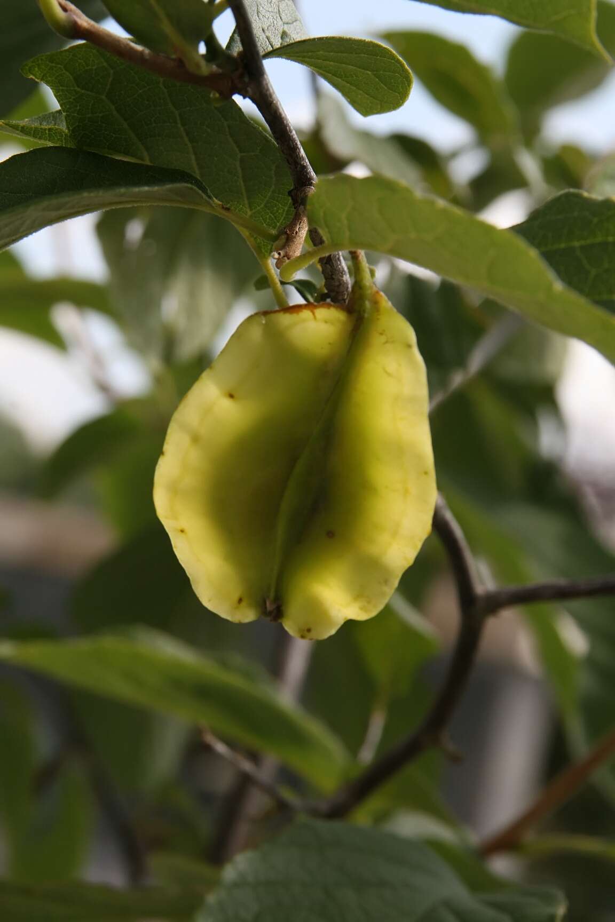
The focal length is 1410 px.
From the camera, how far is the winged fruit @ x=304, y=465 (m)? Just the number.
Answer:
0.152
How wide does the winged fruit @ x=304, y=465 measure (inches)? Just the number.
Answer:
1.1
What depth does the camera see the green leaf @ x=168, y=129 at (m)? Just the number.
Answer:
0.163
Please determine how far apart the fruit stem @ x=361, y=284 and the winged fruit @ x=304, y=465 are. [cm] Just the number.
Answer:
2.0
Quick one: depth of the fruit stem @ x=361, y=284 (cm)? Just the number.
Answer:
14.9
